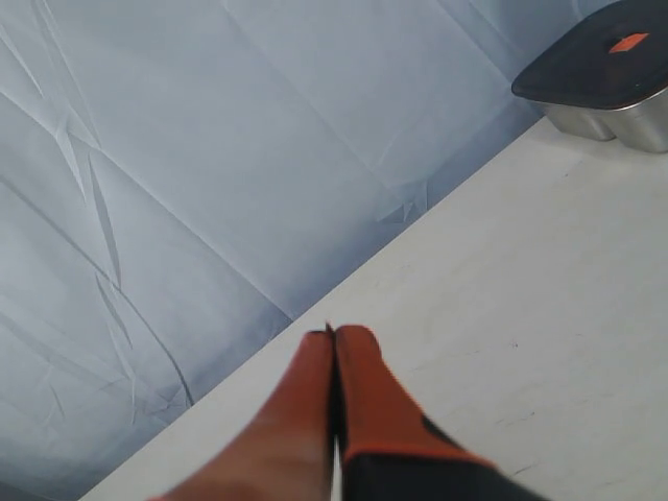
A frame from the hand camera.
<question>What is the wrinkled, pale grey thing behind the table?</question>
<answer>A hanging sheet or backdrop</answer>
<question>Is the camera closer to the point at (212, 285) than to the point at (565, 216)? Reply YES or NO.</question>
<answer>NO</answer>
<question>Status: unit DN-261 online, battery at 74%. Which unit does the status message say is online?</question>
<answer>DN-261</answer>
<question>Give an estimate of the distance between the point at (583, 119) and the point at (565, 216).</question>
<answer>114mm</answer>
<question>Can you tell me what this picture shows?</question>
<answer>A tilted view past a gripper's reddish-orange fingers shows a pale tabletop with a metal container near its far side and a wrinkled light grey sheet hanging behind.</answer>
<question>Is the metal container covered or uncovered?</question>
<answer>It is covered.</answer>
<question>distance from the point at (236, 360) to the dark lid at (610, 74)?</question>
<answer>627mm</answer>
